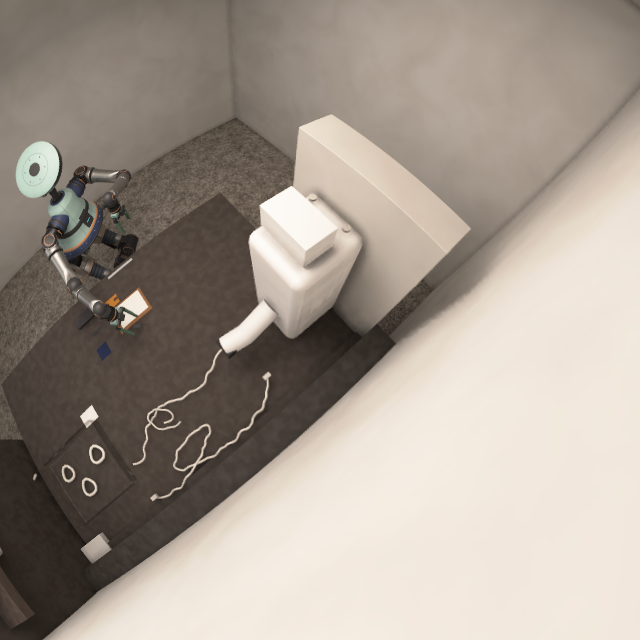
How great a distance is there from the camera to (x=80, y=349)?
1.285 metres

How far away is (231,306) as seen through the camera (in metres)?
1.473

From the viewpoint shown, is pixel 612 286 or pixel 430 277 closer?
pixel 612 286

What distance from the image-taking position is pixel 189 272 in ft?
4.915

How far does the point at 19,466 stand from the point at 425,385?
196.9 cm

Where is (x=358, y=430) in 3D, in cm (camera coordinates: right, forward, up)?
(7.4, 55.5, -21.2)

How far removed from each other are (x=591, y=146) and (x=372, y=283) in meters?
1.101

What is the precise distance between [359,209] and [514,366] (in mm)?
721

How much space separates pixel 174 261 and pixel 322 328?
0.880m

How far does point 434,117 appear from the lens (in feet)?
4.506

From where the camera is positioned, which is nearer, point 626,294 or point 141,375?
point 626,294

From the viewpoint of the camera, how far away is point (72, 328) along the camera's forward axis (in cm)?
130.9

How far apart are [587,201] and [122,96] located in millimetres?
3027

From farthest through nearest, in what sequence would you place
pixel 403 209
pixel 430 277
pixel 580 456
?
1. pixel 430 277
2. pixel 403 209
3. pixel 580 456

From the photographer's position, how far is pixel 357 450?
446mm

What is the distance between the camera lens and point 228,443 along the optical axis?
4.060 feet

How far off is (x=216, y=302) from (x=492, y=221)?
1.642 metres

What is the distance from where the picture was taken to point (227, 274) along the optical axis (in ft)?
4.993

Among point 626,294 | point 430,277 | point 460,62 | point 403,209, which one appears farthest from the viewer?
point 430,277

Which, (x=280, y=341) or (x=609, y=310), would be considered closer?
(x=609, y=310)

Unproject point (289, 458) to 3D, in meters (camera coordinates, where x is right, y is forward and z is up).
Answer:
(-0.095, 0.878, -0.431)

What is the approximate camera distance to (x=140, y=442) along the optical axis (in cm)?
120.7

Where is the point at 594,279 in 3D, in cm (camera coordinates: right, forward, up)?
(27.5, 21.6, 4.1)
